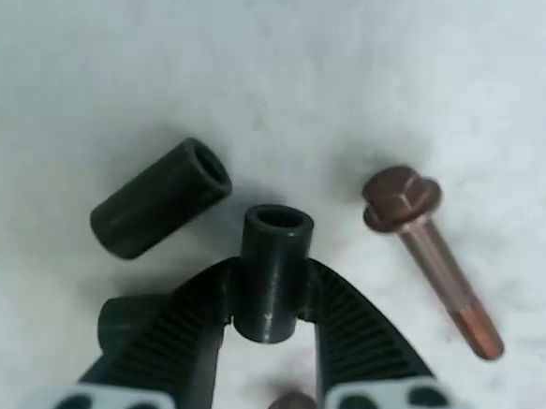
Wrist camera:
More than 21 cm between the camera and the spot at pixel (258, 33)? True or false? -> false
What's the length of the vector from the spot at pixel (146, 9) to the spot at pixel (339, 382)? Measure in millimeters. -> approximately 102 mm
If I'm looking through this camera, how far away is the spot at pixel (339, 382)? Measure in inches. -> approximately 3.3 in
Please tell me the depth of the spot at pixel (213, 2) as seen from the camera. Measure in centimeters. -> approximately 11.1 cm
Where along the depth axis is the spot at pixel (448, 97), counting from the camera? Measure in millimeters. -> approximately 116 mm
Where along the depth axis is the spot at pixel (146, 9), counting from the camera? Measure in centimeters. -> approximately 11.2 cm
